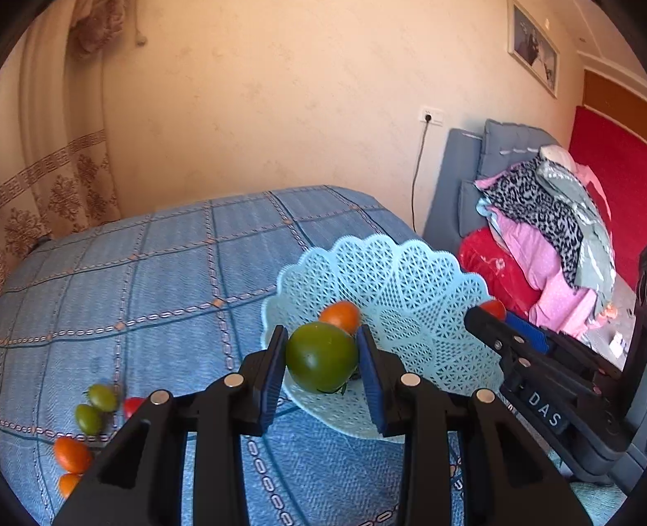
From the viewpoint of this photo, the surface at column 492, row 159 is 45 in away.
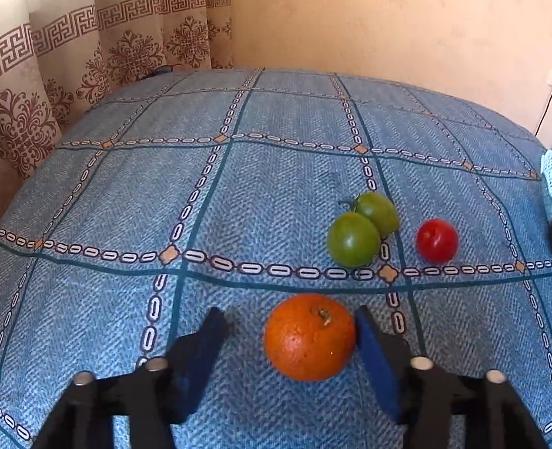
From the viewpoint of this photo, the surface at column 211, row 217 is 7 in away.
